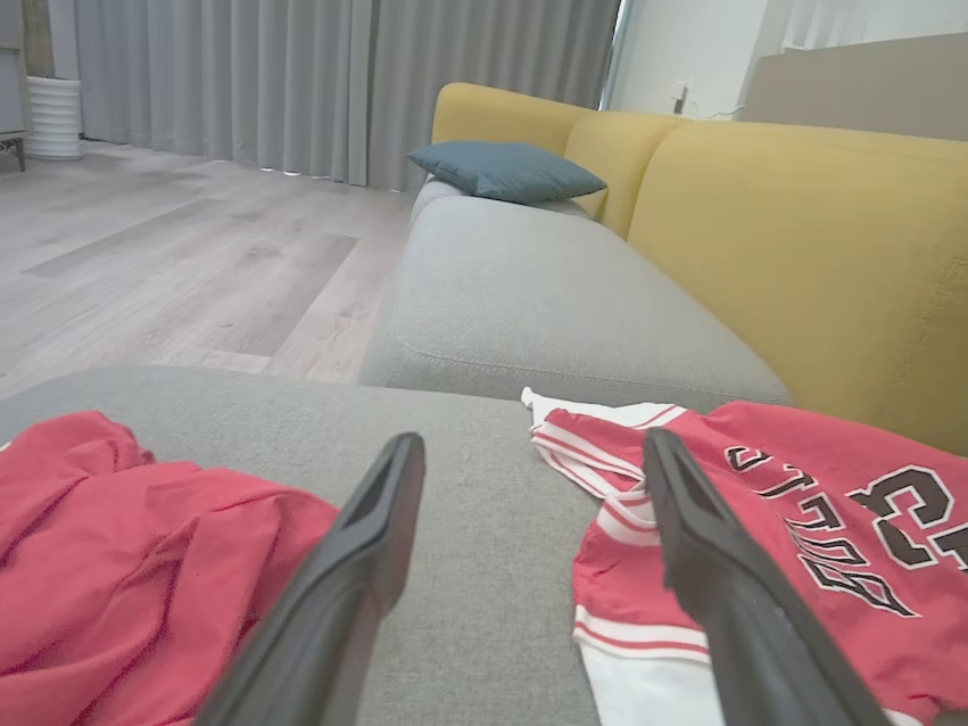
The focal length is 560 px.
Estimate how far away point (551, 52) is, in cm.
328.4
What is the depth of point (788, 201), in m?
0.88
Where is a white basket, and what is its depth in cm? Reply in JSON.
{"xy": [52, 143], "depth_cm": 250.8}
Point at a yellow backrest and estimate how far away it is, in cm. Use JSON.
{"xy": [917, 269], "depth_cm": 62.9}
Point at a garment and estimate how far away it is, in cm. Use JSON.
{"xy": [16, 652], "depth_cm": 16.5}
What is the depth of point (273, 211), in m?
2.43
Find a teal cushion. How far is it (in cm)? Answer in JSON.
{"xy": [512, 172], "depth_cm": 162.4}
